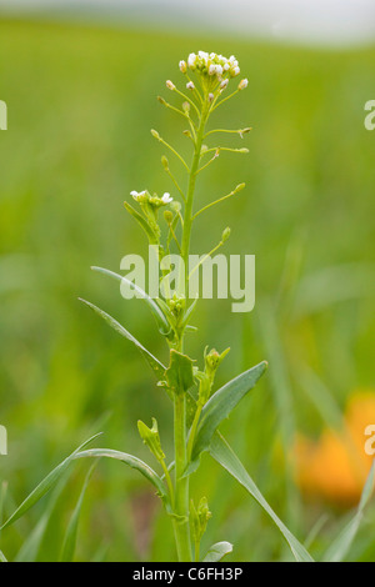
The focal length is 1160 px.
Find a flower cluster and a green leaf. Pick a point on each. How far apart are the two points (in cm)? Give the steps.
Flower cluster: pixel (211, 65), depth ≈ 28.7 cm
Green leaf: pixel (254, 491), depth ≈ 29.9 cm
Difference across the image ≈ 10.8 cm
Depth difference = 29.9 - 28.7 = 1.2 cm
Distance = √(difference across the image² + depth difference²) = √(10.8² + 1.2²) = 10.9 cm
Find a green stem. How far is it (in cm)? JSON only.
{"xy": [181, 399], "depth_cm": 30.0}
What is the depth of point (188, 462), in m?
0.302
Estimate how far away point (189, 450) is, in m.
0.302
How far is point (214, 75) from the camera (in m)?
0.289
